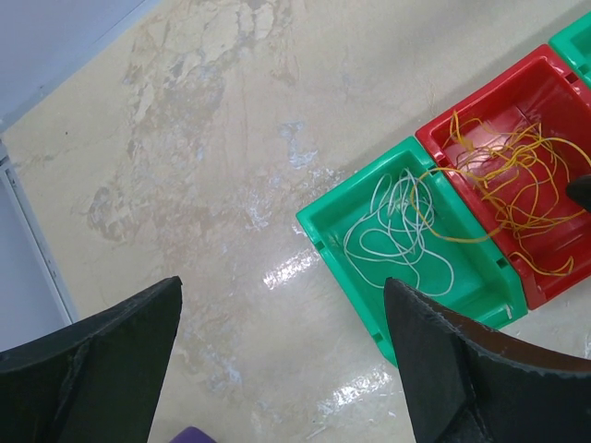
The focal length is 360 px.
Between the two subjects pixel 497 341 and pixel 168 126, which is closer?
pixel 497 341

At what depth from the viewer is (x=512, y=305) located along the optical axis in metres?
0.29

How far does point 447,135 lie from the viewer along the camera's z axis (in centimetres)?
31.2

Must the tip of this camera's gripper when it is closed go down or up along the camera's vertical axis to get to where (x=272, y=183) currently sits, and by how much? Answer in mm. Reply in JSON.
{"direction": "up", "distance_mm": 71}

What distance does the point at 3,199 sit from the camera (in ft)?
1.70

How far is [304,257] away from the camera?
0.39 meters

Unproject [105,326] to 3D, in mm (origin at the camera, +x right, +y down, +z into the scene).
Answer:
(-51, 26, 92)

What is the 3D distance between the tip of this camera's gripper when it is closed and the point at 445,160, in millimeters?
199

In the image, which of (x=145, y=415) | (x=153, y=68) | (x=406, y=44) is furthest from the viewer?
(x=153, y=68)

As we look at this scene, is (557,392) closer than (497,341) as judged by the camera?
Yes

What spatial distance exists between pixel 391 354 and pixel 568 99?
9.61 inches

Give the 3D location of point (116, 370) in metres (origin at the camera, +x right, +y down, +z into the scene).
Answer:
(-0.049, 0.039, 0.095)

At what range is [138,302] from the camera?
4.40 inches

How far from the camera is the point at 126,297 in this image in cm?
43.9

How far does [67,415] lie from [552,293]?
13.52 inches

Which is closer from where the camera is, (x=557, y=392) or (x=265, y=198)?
(x=557, y=392)

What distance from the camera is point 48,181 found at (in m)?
0.48

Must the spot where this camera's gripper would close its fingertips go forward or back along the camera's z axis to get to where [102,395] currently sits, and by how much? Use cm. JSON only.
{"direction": "back", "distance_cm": 6.0}

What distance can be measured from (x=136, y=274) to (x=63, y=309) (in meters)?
0.13

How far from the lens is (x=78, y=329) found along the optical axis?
9.0 cm

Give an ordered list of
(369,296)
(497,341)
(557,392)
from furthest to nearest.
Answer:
(369,296) → (497,341) → (557,392)

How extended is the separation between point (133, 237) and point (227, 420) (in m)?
0.24

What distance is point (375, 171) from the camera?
0.30m

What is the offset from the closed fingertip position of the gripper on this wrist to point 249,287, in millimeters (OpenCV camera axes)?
(-49, 46, 253)

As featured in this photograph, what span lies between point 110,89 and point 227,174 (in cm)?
20.7

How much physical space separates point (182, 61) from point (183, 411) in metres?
0.42

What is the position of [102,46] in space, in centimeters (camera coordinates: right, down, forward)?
(-26.5, -23.7, 47.3)
